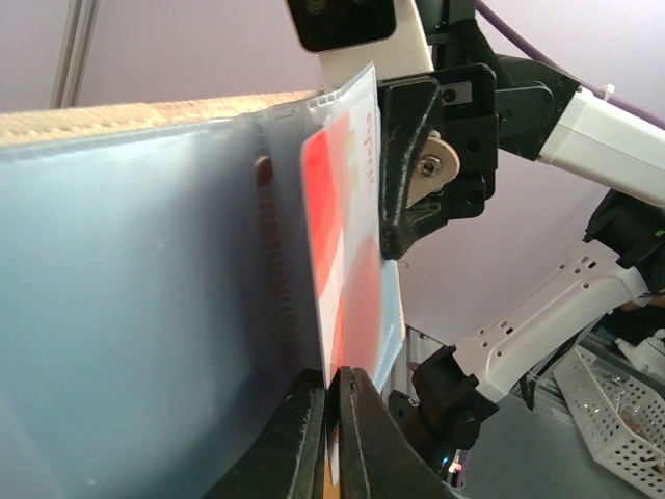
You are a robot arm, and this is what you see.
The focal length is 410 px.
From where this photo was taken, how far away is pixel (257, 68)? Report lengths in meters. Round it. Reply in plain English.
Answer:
The depth at pixel (257, 68) is 0.67 meters.
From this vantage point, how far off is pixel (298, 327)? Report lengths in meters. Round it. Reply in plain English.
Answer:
The depth at pixel (298, 327) is 0.10 meters.
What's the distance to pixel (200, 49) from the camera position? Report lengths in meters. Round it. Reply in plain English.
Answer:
Pixel (200, 49) is at a depth of 0.68 meters.
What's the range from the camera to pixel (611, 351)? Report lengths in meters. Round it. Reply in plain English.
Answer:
In this image, the depth of pixel (611, 351) is roughly 1.16 meters.
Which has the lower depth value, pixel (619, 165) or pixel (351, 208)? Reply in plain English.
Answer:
Pixel (619, 165) and pixel (351, 208) differ in depth, and the closer of them is pixel (351, 208).
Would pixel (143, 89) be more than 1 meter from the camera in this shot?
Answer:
No.
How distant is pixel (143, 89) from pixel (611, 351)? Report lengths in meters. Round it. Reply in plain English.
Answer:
The estimated distance from pixel (143, 89) to pixel (611, 351) is 1.36 meters.
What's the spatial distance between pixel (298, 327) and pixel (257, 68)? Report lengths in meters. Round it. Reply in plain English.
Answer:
The vector from pixel (298, 327) to pixel (257, 68) has a length of 0.67 meters.
